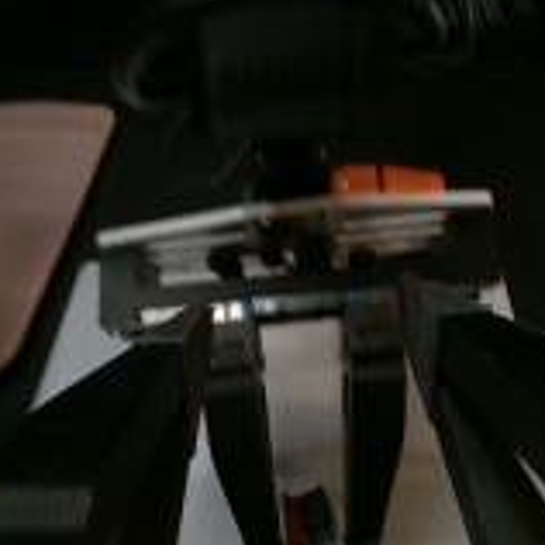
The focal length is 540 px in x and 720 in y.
Operator: I need to know if the spot at (5, 284) is closer than 7.9 inches to the camera. Write 1 for yes and 0 for no.
Robot: 0
Operator: What's the camera's distance to the spot at (36, 125)? In inches, please.
Robot: Approx. 16.9 inches
Operator: What's the distance to the spot at (477, 436) from the camera position? In inches, please.
Robot: Approx. 4.6 inches
Operator: Which is closer to where the photo was taken from, the spot at (8, 363) or the spot at (170, 539)?
Robot: The spot at (170, 539)
Operator: delta depth the spot at (222, 191) vs the spot at (201, 436)? In inches, please.
Robot: Approx. 4.0 inches
Operator: The spot at (222, 191) from the spot at (5, 284), distance? In inches, please.
Robot: Approx. 5.6 inches
